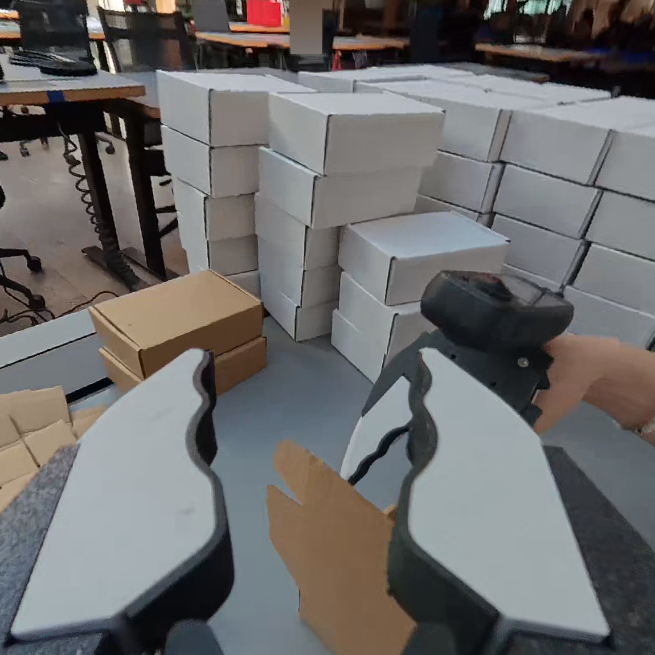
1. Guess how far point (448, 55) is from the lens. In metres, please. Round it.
4.60 metres
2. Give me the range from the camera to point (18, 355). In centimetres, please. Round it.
54 centimetres
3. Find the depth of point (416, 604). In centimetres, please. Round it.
7 centimetres
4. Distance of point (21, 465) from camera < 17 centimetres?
No
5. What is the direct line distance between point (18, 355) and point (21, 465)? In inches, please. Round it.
8 inches
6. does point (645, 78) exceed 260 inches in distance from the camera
No
